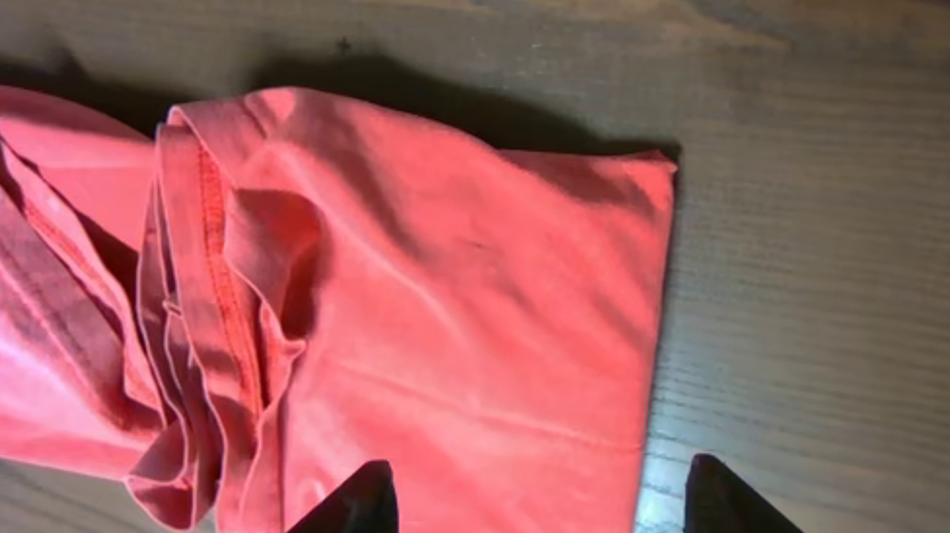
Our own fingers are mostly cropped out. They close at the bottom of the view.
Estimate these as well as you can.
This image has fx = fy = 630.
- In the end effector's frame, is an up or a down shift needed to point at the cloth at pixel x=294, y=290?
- down
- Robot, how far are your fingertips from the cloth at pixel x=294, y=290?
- roughly 16.8 centimeters
